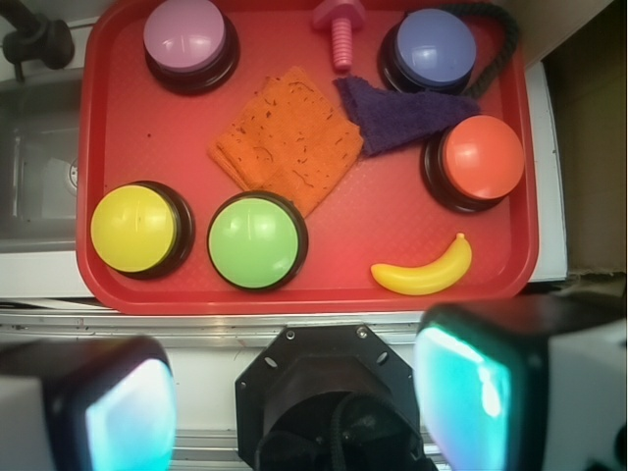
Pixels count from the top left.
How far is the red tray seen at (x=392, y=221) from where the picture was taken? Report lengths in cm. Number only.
29.4
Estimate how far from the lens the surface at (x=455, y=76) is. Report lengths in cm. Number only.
26.9
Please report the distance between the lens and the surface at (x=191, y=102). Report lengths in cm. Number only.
29.6
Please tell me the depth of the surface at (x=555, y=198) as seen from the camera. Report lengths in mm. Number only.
302
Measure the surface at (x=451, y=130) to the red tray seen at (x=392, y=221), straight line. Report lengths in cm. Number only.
9.1
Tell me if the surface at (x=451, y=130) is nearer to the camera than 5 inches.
no
